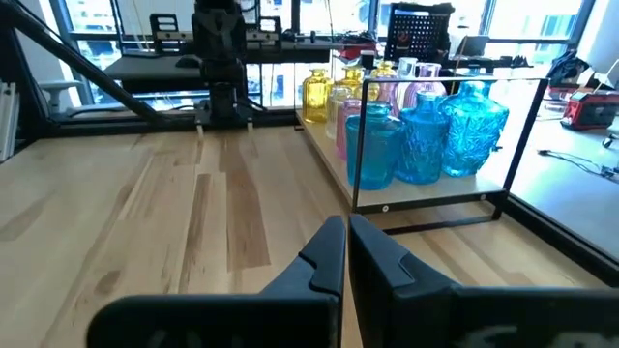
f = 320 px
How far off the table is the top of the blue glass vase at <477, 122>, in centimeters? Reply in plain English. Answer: It reaches 16.1 cm.
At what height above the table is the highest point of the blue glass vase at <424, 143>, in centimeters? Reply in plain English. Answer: It reaches 14.9 cm.
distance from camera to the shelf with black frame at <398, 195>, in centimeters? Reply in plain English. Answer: 37.2 cm or so.
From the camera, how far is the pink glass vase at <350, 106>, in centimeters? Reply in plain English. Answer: Roughly 43.7 cm.
